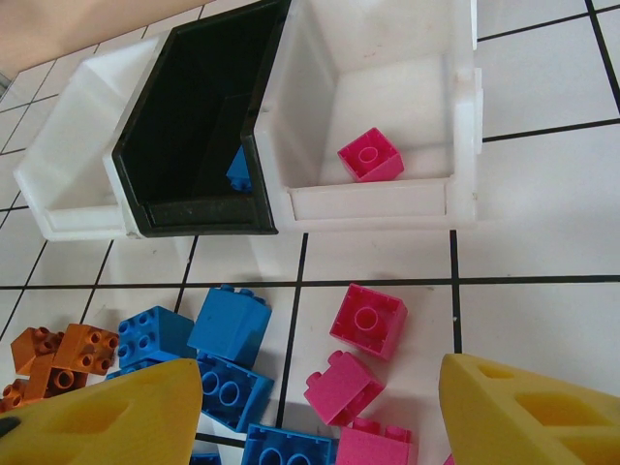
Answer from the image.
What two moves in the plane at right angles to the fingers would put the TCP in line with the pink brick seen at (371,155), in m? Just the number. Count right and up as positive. [+0.039, +0.006]
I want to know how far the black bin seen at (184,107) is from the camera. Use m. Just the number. 0.330
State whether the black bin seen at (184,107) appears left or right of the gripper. left
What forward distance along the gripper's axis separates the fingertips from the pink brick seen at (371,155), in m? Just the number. 0.189
